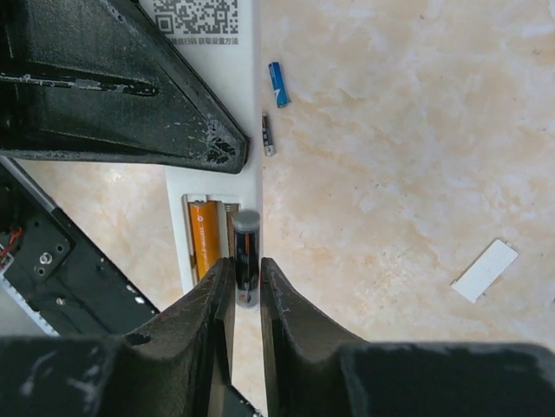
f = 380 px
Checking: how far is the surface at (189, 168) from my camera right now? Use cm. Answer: Estimated at 12.3 cm.
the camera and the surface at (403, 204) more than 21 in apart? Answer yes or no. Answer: no
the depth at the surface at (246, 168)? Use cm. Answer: Close to 13.2 cm.
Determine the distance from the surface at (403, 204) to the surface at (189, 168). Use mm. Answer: Straight line: 287 mm.
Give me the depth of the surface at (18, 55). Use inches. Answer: The camera is 4.1 in from the surface at (18, 55).
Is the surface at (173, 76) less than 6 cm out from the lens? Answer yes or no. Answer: no
